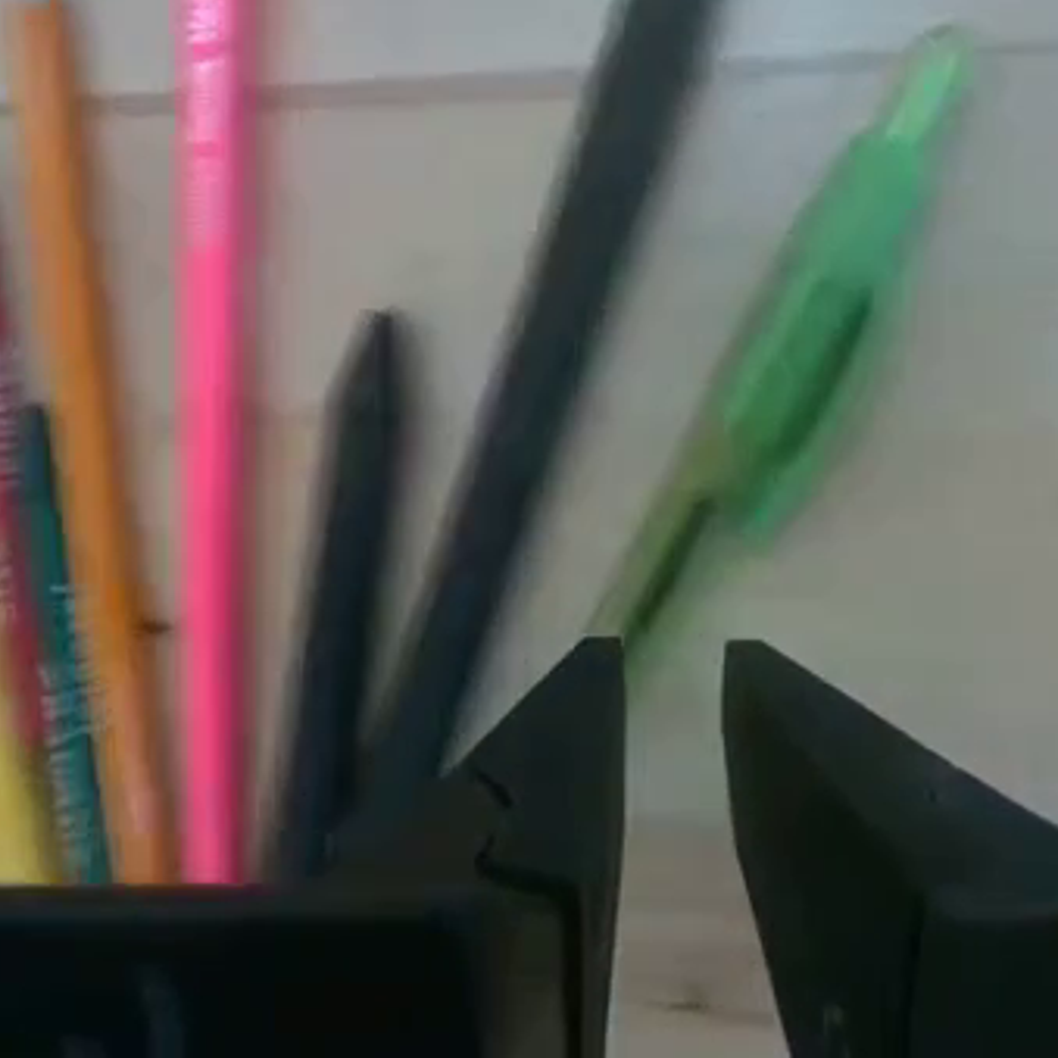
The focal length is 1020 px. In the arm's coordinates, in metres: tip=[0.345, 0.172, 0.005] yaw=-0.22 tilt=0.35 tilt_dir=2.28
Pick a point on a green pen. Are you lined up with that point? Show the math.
Green pen: at (809, 341)
Where the gripper would land: (704, 632)
Error right in the picture ≈ 0.011 m
Error up in the picture ≈ 0.036 m
Picture right, in the arm's axes = (cos(yaw), sin(yaw)) = (cos(-0.22), sin(-0.22)) = (0.976, -0.218)
Picture up, in the arm's axes = (-sin(yaw), cos(yaw)) = (0.218, 0.976)
Move = error right · picture right + error up · picture up = 0.011 · (0.976, -0.218) + 0.036 · (0.218, 0.976) = (0.019, 0.033) m
Target = tip + move = (0.345, 0.172) + (0.019, 0.033) = (0.364, 0.205) m
Distance to move = √(0.019² + 0.033²) = 0.038 m
Lined up (within 0.02 m)? 0.038 ≥ 0.02, so no
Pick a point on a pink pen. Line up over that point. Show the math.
Pink pen: at (213, 404)
Where the gripper would land: (704, 632)
Error right in the picture ≈ -0.068 m
Error up in the picture ≈ 0.028 m
Picture right, in the arm's axes = (cos(yaw), sin(yaw)) = (cos(-0.22), sin(-0.22)) = (0.976, -0.218)
Picture up, in the arm's axes = (-sin(yaw), cos(yaw)) = (0.218, 0.976)
Move = error right · picture right + error up · picture up = -0.068 · (0.976, -0.218) + 0.028 · (0.218, 0.976) = (-0.060, 0.042) m
Target = tip + move = (0.345, 0.172) + (-0.060, 0.042) = (0.285, 0.214) m
Distance to move = √((-0.060)² + 0.042²) = 0.073 m
Already lined up (within 0.02 m)? 0.073 ≥ 0.02, so no
